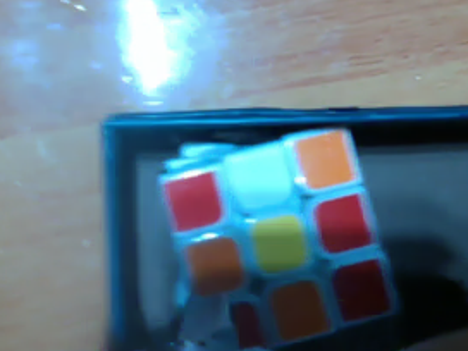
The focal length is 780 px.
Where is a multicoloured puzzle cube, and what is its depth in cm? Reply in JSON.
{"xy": [267, 200], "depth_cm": 21.7}
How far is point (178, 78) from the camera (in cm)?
27.7
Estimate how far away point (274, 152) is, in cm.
21.7
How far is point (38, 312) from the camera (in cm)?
27.3
